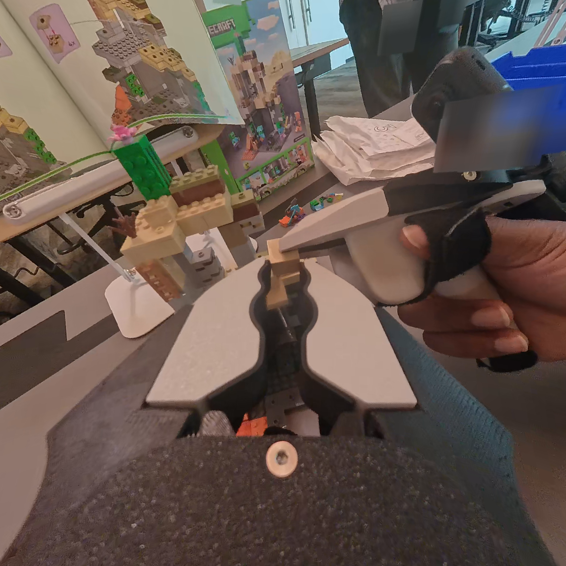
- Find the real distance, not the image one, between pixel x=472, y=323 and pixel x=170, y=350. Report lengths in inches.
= 5.7
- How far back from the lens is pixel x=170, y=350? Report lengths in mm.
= 76
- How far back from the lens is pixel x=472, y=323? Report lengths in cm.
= 13.4
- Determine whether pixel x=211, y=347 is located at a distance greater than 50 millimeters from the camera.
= yes
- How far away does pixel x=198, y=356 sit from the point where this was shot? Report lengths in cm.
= 7.5
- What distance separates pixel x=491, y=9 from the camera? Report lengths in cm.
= 286.1
